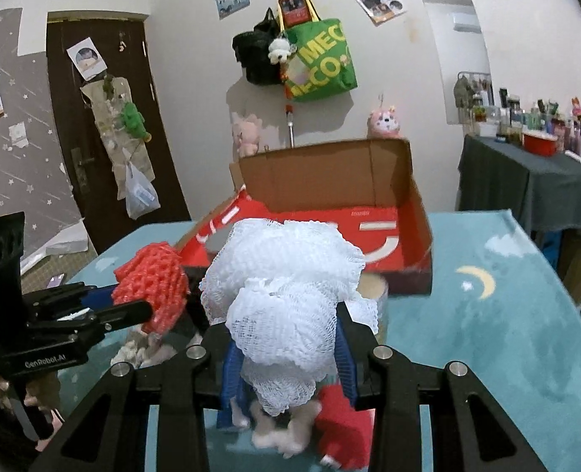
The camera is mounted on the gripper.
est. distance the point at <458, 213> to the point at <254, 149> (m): 1.155
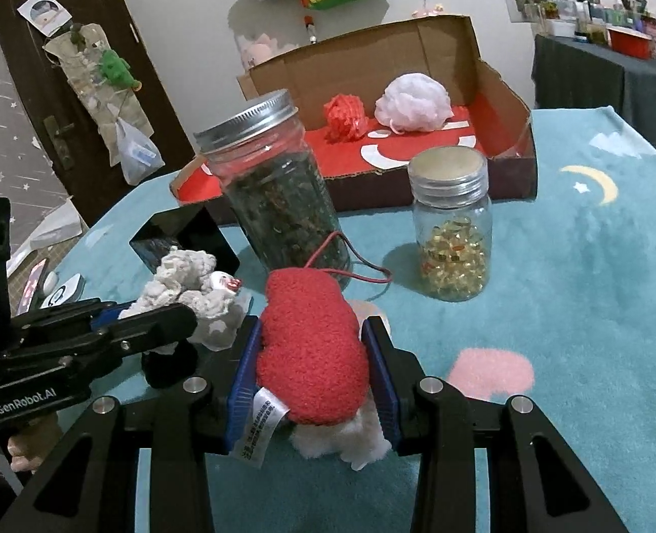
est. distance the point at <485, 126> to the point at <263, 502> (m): 0.389
